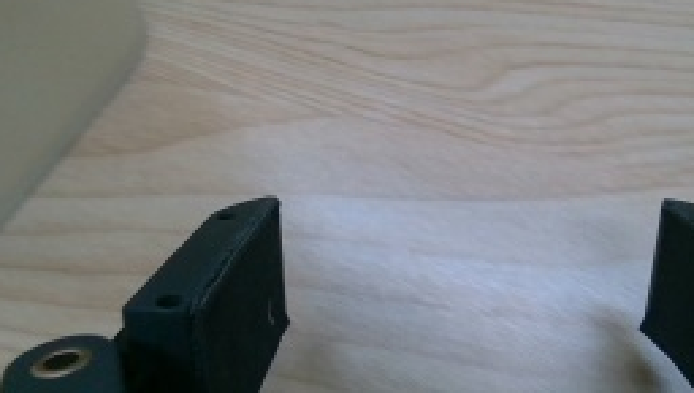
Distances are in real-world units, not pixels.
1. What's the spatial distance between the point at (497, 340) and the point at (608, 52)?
Roughly 8.2 centimetres.
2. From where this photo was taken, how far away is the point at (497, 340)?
Roughly 11.0 centimetres.
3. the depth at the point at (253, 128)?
Roughly 14.7 centimetres.
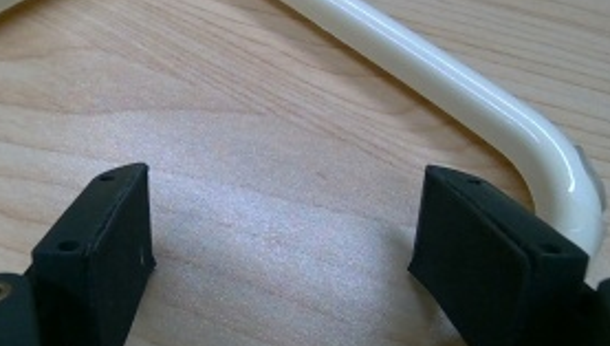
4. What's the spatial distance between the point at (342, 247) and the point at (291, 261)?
Roughly 1.2 centimetres.
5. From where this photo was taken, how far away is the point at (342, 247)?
Roughly 11.1 centimetres.
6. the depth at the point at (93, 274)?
Roughly 6.1 centimetres.
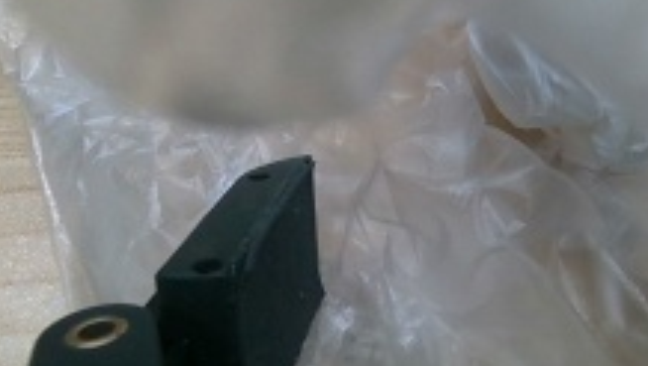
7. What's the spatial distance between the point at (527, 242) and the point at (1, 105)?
Roughly 9.9 centimetres.
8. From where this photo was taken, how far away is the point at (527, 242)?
Roughly 9.4 centimetres.
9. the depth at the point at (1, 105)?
Roughly 13.0 centimetres.
